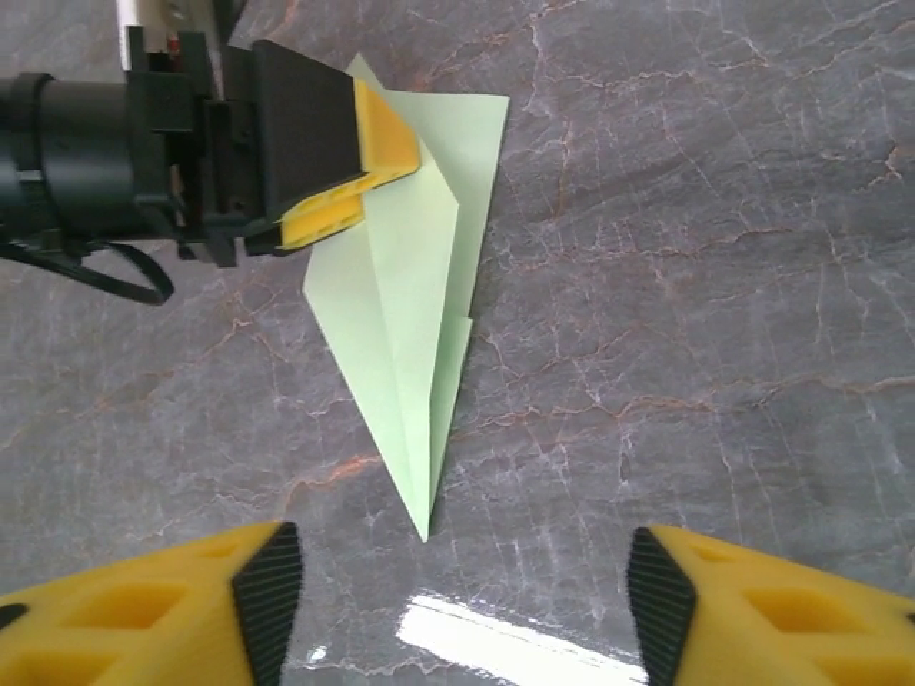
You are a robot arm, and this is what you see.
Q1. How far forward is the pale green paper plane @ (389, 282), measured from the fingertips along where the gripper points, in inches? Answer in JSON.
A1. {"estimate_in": 6.3}

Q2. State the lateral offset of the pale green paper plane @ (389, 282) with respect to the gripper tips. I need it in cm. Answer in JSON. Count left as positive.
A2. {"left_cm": 3.2}

